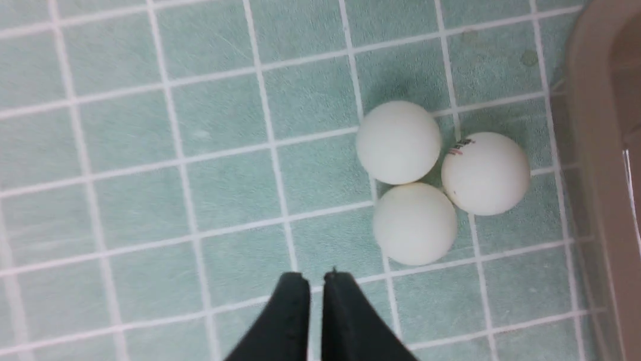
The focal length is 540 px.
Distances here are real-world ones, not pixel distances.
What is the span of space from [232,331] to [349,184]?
0.096m

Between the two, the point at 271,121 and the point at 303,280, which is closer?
the point at 303,280

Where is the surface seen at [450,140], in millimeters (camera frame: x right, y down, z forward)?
(67, -20, 278)

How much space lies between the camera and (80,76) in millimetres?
267

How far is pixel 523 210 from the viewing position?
0.281 m

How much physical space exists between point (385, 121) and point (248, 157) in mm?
73

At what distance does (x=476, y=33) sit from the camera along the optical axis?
275 millimetres

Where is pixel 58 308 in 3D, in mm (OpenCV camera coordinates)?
(-132, 65, 271)

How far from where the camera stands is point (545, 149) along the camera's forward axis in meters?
0.280

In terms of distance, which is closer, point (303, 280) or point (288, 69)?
point (303, 280)

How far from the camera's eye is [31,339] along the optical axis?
271mm

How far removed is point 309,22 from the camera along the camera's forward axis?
271 mm

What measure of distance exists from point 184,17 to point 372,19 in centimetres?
9.4

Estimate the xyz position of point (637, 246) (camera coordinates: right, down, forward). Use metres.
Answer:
(0.114, 0.024, 0.199)

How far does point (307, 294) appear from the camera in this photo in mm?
103

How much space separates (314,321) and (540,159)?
0.143 meters

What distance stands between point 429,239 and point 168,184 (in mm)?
131

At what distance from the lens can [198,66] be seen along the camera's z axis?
0.269 meters

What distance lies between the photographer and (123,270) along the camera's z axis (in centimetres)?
27.2

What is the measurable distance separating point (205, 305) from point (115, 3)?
0.520ft

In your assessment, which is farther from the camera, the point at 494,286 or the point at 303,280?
the point at 494,286
